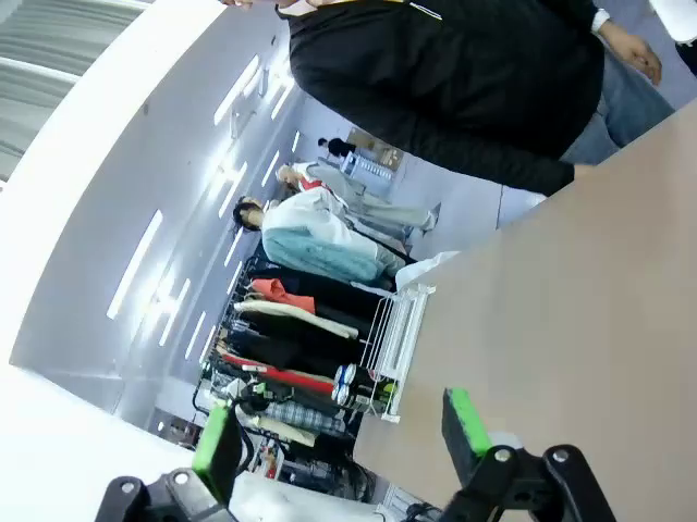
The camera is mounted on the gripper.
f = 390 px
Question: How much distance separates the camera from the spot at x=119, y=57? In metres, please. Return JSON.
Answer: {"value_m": 1.77}

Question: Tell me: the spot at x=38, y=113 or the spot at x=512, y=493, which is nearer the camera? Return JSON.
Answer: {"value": "spot at x=512, y=493"}

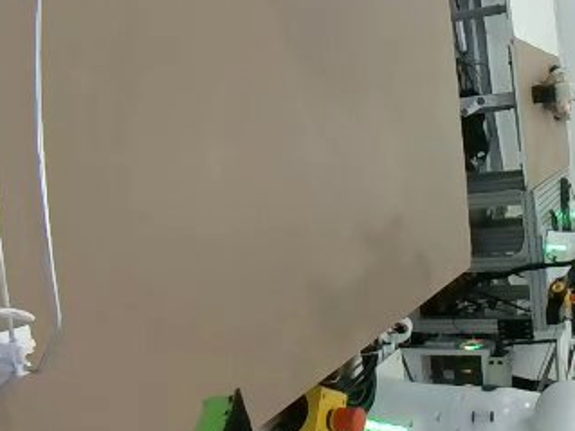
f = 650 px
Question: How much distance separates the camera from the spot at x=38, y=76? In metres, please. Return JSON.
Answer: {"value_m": 0.38}

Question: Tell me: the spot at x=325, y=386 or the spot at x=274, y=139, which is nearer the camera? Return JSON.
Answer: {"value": "spot at x=274, y=139"}

